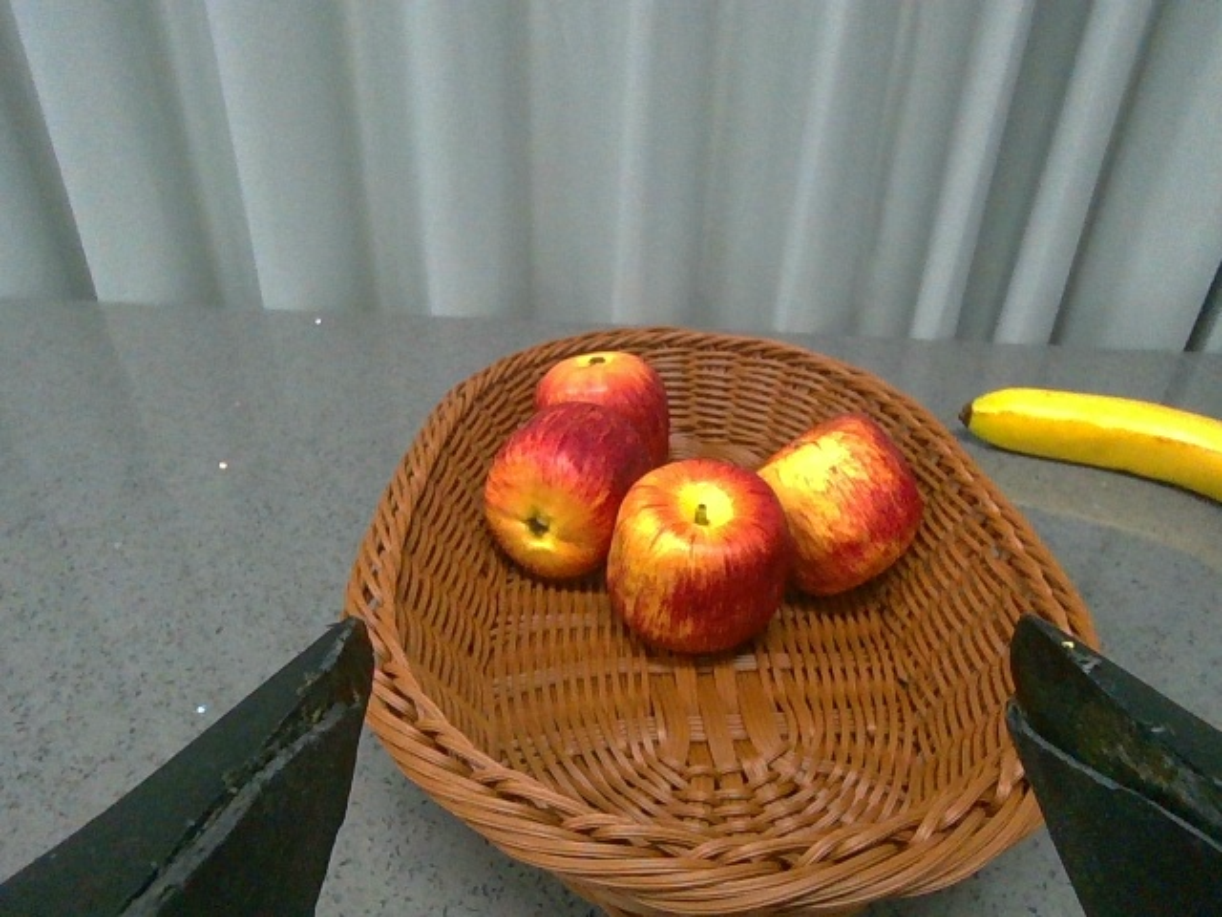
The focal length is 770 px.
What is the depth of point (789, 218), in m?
0.628
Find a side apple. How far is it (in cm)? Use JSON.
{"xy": [562, 472], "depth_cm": 29.8}
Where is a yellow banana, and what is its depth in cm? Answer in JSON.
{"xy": [1165, 444], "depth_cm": 43.3}
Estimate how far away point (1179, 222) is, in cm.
60.2
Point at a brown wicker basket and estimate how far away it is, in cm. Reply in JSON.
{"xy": [829, 768], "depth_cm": 24.8}
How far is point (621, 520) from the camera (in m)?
0.282
